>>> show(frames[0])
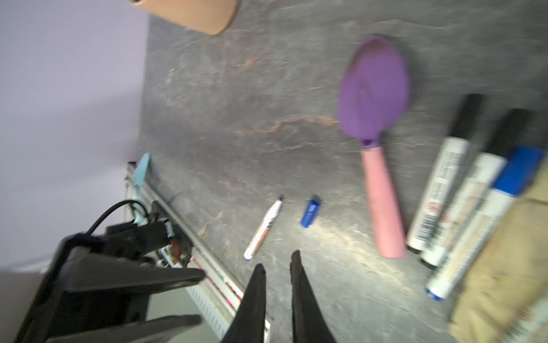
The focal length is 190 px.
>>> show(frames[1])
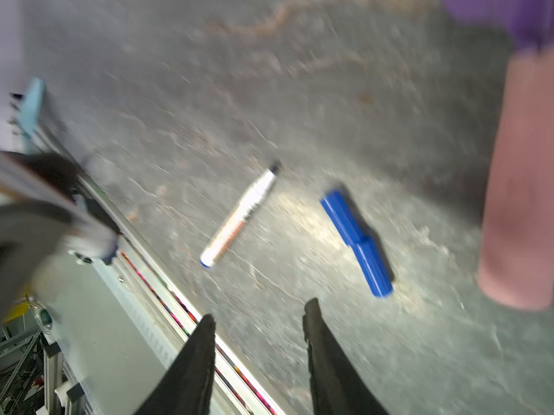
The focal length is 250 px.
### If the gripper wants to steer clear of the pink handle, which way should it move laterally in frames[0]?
left

